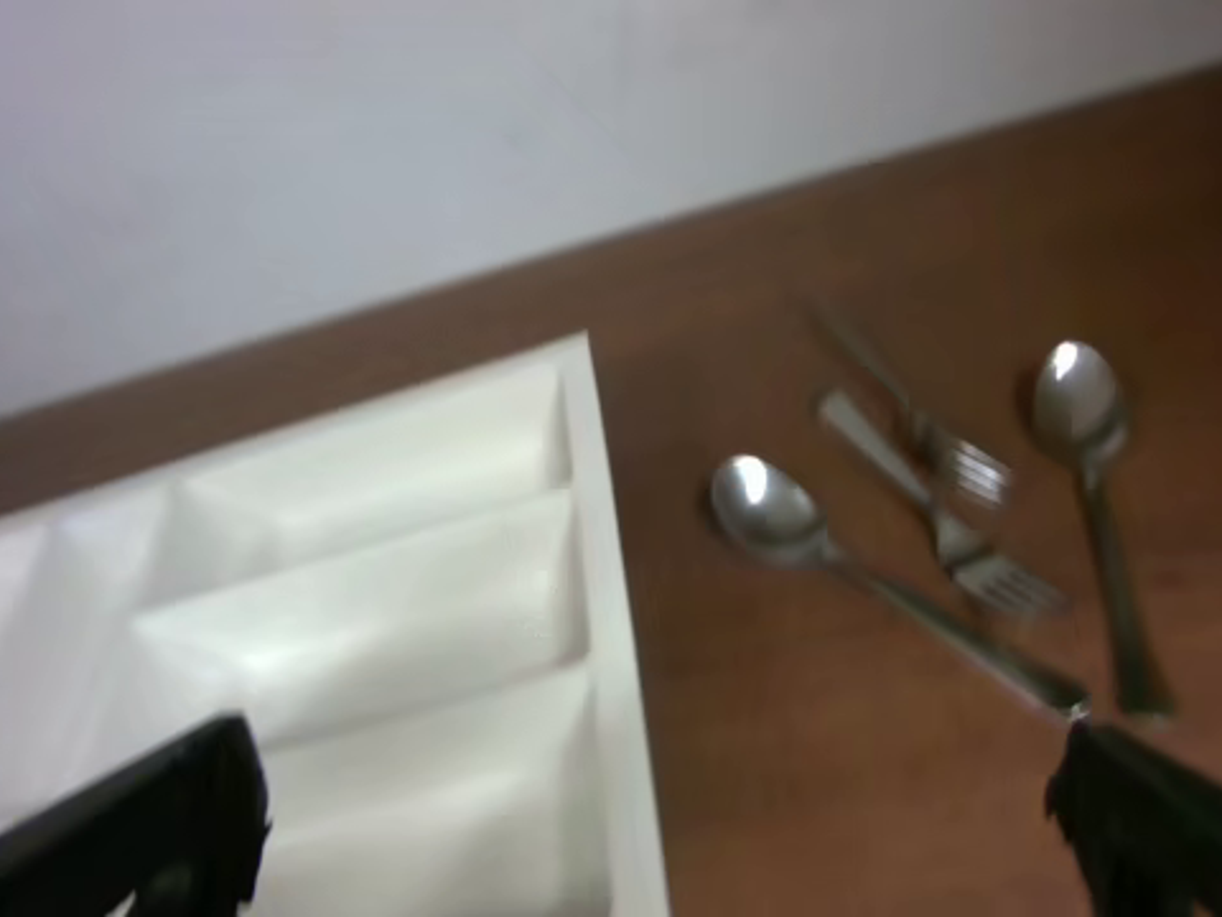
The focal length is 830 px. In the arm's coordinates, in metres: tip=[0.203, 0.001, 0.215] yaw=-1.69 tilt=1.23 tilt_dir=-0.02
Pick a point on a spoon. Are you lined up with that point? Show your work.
Spoon: at (1080, 411)
Going straight down, the gripper lands: below the picture
Offset right in the picture: about 0.151 m
Offset up in the picture: about 0.259 m
Picture right, in the arm's axes = (cos(yaw), sin(yaw)) = (cos(-1.69), sin(-1.69)) = (-0.119, -0.993)
Picture up, in the arm's axes = (-sin(yaw), cos(yaw)) = (0.993, -0.119)
Move = offset right * picture right + offset up * picture up = 0.151 * (-0.119, -0.993) + 0.259 * (0.993, -0.119) = (0.239, -0.181) m
New position = tip + move = (0.203, 0.001) + (0.239, -0.181) = (0.442, -0.180) m
Distance to move = sqrt(0.239^2 + (-0.181)^2) = 0.300 m
Lined up (within 0.02 m)? 0.300 >= 0.02, so no
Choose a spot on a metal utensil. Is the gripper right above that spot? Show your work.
Metal utensil: at (996, 582)
Going straight down, the gripper lands: below the picture
Offset right in the picture: about 0.091 m
Offset up in the picture: about 0.177 m
Picture right, in the arm's axes = (cos(yaw), sin(yaw)) = (cos(-1.69), sin(-1.69)) = (-0.119, -0.993)
Picture up, in the arm's axes = (-sin(yaw), cos(yaw)) = (0.993, -0.119)
Move = offset right * picture right + offset up * picture up = 0.091 * (-0.119, -0.993) + 0.177 * (0.993, -0.119) = (0.165, -0.111) m
New position = tip + move = (0.203, 0.001) + (0.165, -0.111) = (0.368, -0.110) m
Distance to move = sqrt(0.165^2 + (-0.111)^2) = 0.199 m
Lined up (within 0.02 m)? 0.199 >= 0.02, so no
